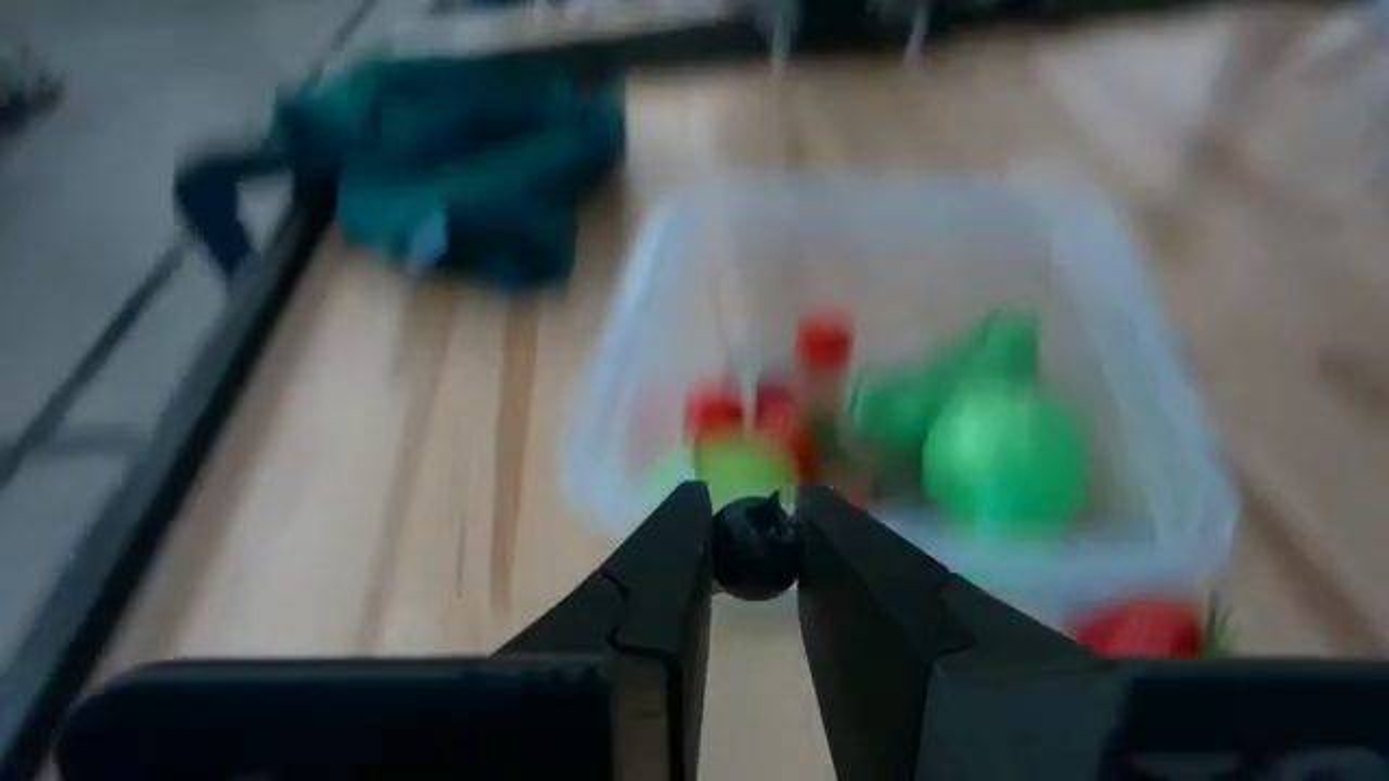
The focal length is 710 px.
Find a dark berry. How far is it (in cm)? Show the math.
Pixel: (754, 545)
Edge pixels: (758, 497), (758, 599)
Apparent size = 599 - 497 = 102 px
Real size ~ 1.4 cm
Distance = focal length * real size / apparent size = 710 * 1.4 / 102 = 9.7 cm
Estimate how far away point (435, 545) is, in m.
0.260
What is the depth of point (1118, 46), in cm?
52.4
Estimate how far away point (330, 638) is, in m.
0.236
